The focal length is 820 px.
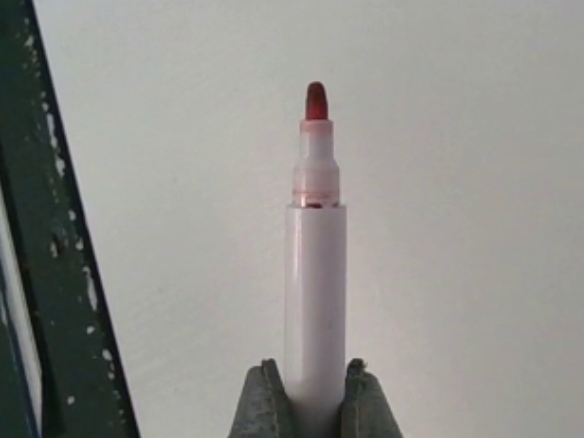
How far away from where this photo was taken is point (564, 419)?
0.30 meters

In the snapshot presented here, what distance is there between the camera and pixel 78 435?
1.383 feet

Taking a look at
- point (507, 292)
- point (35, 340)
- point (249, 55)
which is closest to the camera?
point (507, 292)

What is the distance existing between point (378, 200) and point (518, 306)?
0.08 metres

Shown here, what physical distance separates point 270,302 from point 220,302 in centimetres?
2.8

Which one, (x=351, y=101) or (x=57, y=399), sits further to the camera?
(x=57, y=399)

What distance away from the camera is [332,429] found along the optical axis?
0.11 m

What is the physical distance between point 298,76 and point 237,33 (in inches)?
1.77

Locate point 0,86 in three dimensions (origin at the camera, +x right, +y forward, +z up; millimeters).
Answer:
(-170, 497, 77)

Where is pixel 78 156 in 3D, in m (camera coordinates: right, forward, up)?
(-0.116, 0.458, 0.033)

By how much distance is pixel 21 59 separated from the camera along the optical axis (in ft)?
1.61

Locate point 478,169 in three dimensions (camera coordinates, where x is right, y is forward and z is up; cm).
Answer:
(7.8, 33.9, 2.0)

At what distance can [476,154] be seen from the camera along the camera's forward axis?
0.34 m

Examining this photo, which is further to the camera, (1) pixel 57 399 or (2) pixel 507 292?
(1) pixel 57 399

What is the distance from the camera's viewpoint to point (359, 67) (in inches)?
14.84

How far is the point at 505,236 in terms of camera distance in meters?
0.33

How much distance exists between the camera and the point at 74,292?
440 mm

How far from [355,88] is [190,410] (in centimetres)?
17.1

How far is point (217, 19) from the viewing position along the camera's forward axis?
42.3 centimetres

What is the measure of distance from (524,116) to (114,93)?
224 mm

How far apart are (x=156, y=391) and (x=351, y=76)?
17.9 centimetres

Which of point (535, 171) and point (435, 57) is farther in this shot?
point (435, 57)

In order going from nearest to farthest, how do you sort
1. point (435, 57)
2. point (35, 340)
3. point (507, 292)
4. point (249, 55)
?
point (507, 292) < point (435, 57) < point (249, 55) < point (35, 340)
